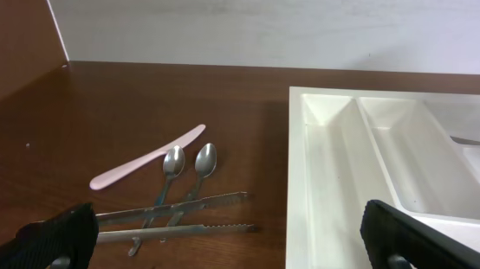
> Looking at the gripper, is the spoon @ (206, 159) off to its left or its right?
Left.
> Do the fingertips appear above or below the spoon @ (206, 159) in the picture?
In the picture, the fingertips are below the spoon @ (206, 159).
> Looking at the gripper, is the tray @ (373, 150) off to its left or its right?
Right.
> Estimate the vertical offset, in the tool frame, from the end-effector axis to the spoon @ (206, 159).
Go 5.1 in down.
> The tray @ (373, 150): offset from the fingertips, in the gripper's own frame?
Move 6.1 in right, 3.7 in down and 7.3 in forward.
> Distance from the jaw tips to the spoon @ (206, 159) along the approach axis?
8.7 in ahead.
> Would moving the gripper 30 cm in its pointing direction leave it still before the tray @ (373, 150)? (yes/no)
No.
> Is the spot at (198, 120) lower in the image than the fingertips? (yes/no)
No.
